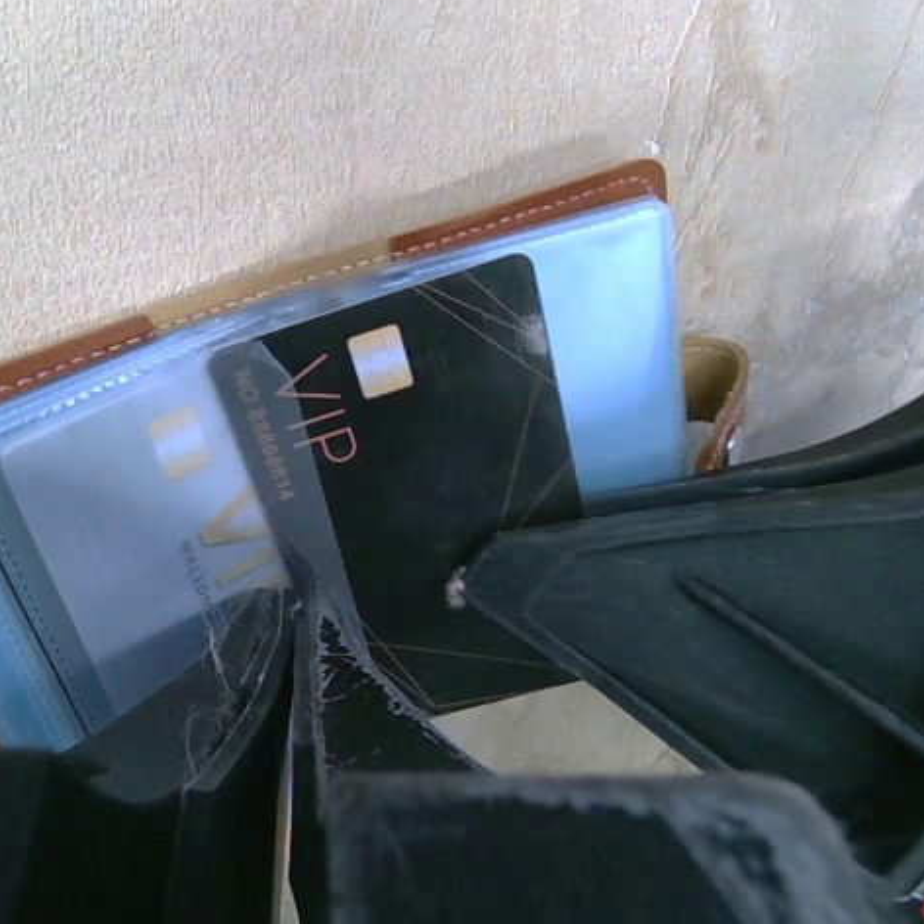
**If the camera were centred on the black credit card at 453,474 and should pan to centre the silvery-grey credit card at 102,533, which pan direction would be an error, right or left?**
Right

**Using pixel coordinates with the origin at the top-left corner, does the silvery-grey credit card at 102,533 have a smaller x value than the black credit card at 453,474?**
Yes

